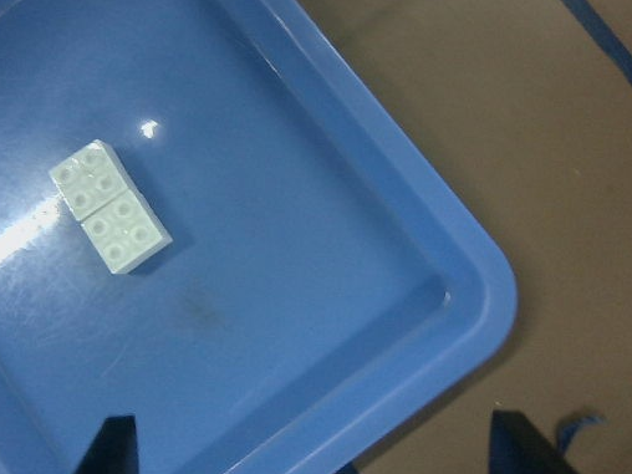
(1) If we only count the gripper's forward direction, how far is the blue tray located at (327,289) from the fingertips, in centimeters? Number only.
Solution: 14.2
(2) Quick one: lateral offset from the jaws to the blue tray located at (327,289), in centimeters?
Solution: right: 1.9
